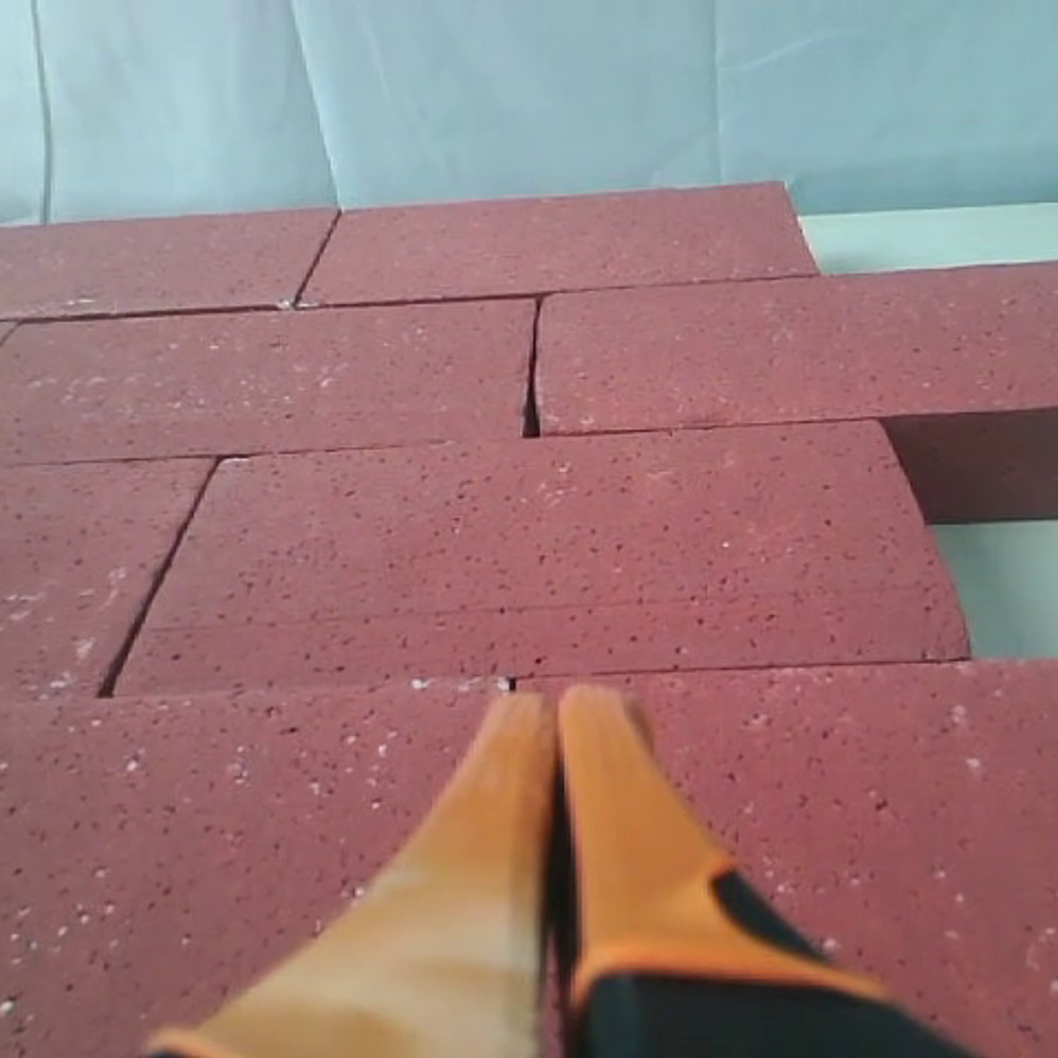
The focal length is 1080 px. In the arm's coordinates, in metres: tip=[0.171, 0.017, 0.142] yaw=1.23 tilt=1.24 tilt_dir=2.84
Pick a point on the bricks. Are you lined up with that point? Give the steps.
Bricks: at (530, 532)
Where the gripper would land if it went straight down: below the image
Error right in the image ≈ -0.023 m
Error up in the image ≈ 0.185 m
Image right, in the arm's axes = (cos(yaw), sin(yaw)) = (cos(1.23), sin(1.23)) = (0.334, 0.942)
Image up, in the arm's axes = (-sin(yaw), cos(yaw)) = (-0.942, 0.334)
Move = error right * image right + error up * image up = -0.023 * (0.334, 0.942) + 0.185 * (-0.942, 0.334) = (-0.182, 0.040) m
New position = tip + move = (0.171, 0.017) + (-0.182, 0.040) = (-0.011, 0.057) m
Distance to move = sqrt((-0.182)^2 + 0.040^2) = 0.186 m
Lined up (within 0.02 m)? 0.186 >= 0.02, so no
